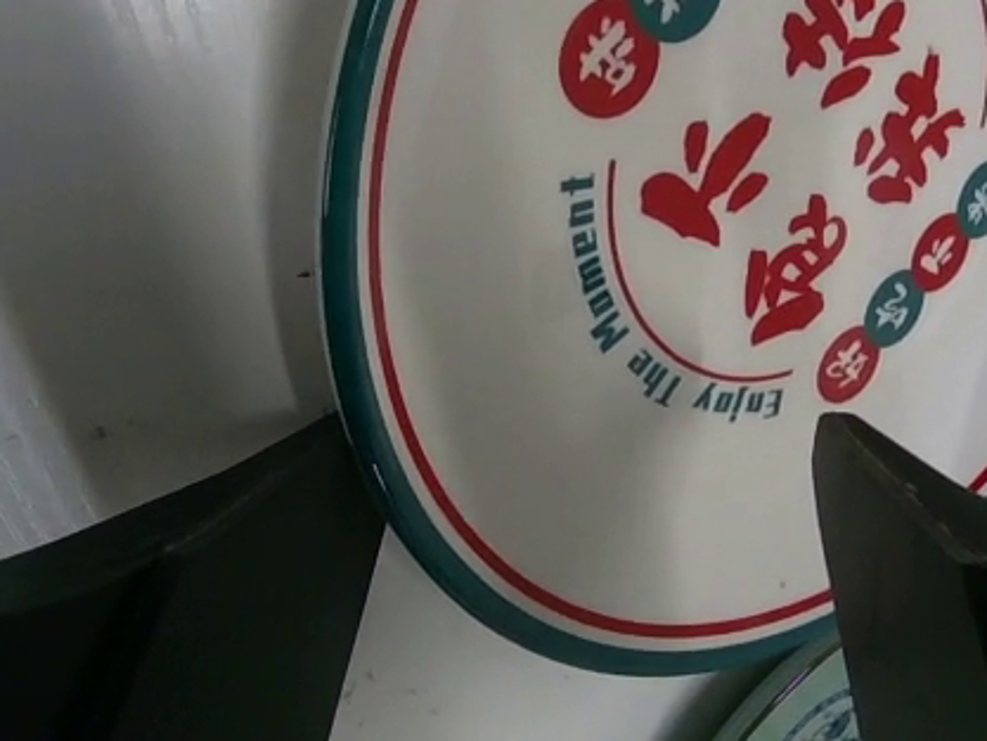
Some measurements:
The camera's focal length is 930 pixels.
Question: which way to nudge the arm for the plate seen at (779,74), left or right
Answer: right

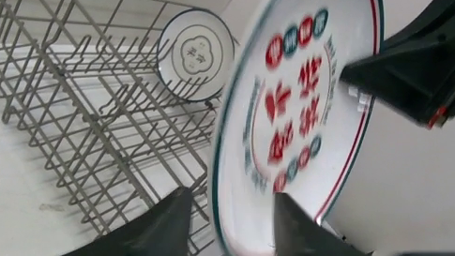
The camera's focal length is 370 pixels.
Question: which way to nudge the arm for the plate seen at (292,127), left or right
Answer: right

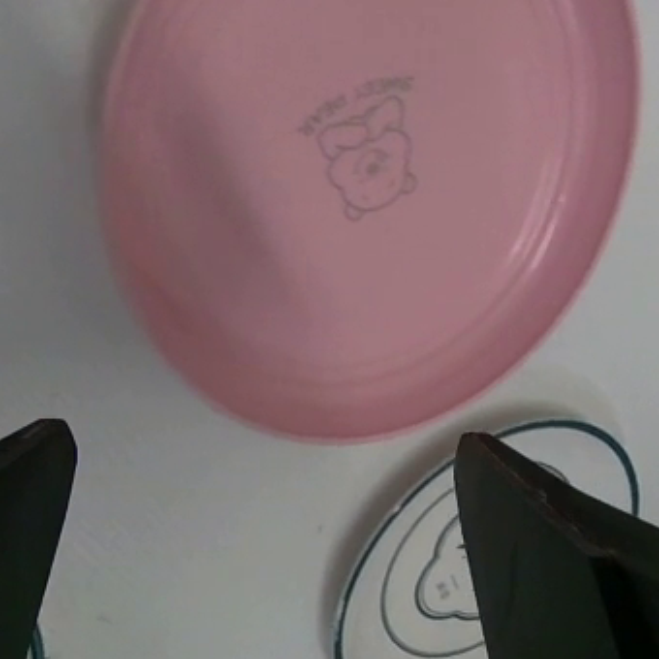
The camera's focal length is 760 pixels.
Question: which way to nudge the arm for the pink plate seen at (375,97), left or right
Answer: right

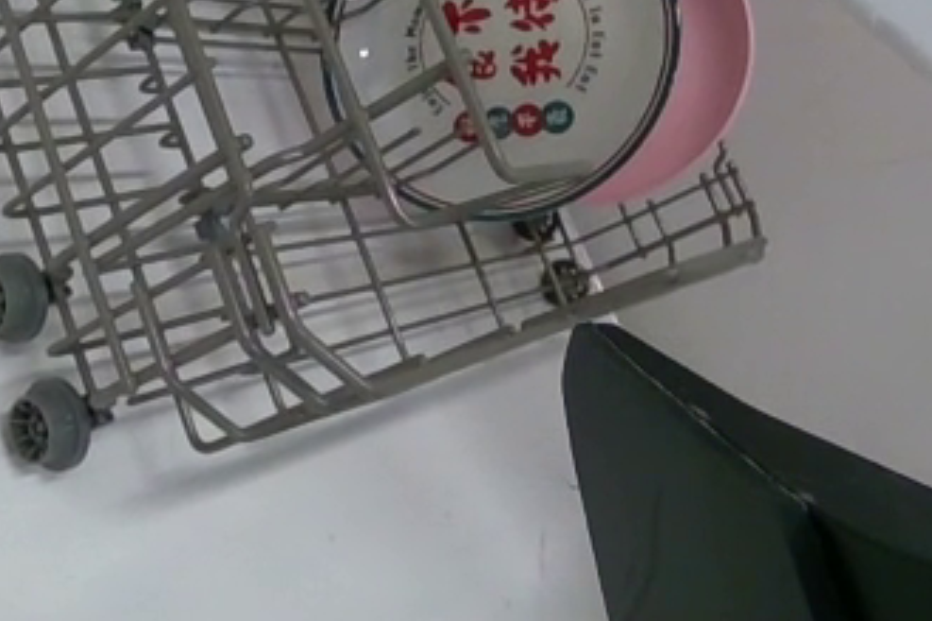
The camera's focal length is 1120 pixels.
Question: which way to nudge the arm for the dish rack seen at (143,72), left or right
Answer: left

